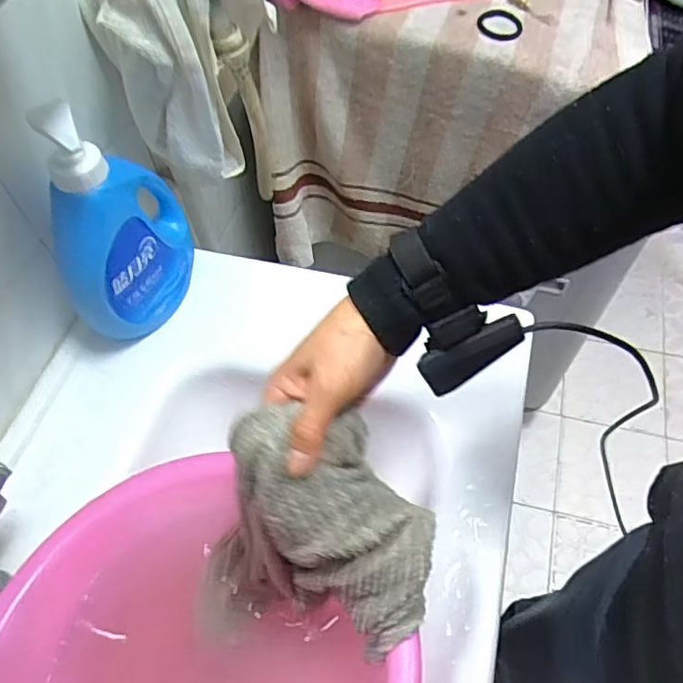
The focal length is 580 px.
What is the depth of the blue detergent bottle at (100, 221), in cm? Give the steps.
Edge pixels: (63, 101), (123, 341)
Physical size ≈ 22.9 cm
Size in pixels = √((123 − 63)² + (341 − 101)²) = 247 px
Distance = focal length × physical size ÷ size in pixels = 580 × 22.9 ÷ 247 = 53.8 cm
